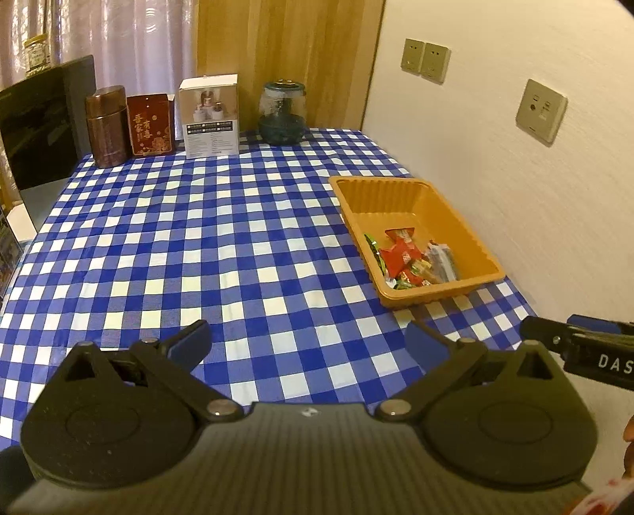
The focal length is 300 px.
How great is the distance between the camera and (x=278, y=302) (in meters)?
0.388

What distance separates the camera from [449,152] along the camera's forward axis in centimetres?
57.3

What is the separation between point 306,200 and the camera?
1.891 ft

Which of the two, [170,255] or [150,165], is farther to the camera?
[150,165]

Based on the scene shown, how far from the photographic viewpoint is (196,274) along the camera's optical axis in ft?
1.345

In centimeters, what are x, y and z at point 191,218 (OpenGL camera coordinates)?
(-21.2, 5.8, -50.5)

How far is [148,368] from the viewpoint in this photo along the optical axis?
72mm

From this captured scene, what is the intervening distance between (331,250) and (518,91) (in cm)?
44.6

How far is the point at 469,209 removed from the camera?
0.546 metres

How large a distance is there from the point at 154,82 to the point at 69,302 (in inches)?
56.23

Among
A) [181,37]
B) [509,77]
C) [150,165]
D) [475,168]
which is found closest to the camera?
[509,77]

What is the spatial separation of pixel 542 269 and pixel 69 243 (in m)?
0.835

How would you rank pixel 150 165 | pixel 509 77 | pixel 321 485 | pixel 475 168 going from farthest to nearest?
pixel 150 165 → pixel 475 168 → pixel 509 77 → pixel 321 485

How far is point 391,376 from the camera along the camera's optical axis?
1.042 ft

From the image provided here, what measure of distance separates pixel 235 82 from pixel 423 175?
496mm

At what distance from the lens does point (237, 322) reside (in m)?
0.358

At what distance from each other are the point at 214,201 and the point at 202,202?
2.4 cm

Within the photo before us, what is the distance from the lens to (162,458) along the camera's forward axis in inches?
1.58

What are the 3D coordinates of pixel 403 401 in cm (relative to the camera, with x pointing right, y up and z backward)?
(2.3, -3.6, -6.1)

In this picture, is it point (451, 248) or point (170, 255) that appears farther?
point (451, 248)

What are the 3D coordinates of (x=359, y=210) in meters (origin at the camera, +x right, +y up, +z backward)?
(0.098, 0.075, -0.554)

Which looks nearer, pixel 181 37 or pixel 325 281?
pixel 325 281

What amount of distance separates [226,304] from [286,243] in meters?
0.149
